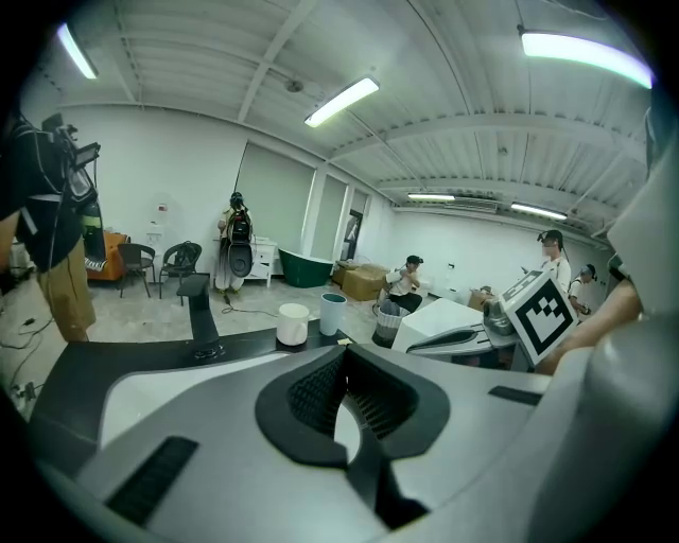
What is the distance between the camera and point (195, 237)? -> 201 cm
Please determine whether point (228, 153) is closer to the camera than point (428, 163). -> Yes
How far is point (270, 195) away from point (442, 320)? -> 339 cm
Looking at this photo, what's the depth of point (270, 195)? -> 279 cm
